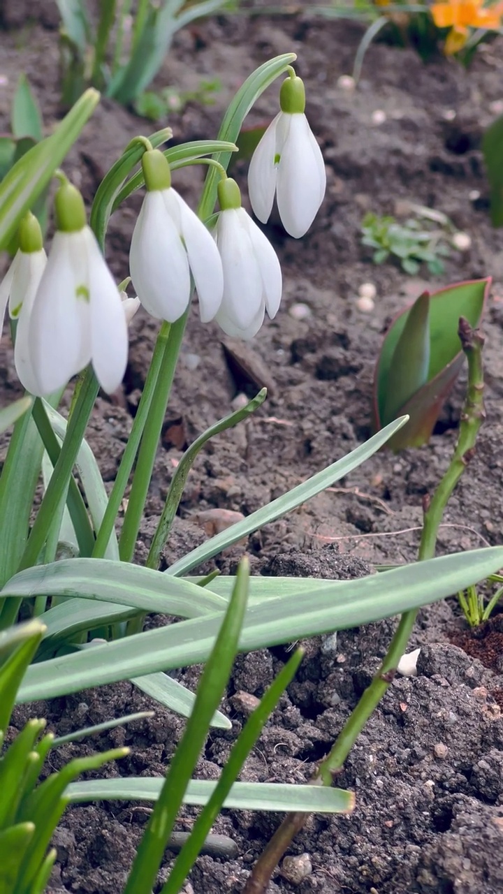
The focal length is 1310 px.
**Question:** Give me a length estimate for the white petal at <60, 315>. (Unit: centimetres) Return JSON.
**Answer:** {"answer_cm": 2.5}

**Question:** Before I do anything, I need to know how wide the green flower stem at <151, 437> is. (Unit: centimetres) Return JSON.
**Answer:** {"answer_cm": 0.3}

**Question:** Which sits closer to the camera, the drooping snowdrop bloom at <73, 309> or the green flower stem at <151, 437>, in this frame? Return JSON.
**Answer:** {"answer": "drooping snowdrop bloom"}

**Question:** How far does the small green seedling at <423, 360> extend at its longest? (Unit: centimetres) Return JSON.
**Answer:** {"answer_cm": 4.8}

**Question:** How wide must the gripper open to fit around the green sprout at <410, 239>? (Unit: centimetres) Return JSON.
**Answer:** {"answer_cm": 3.3}

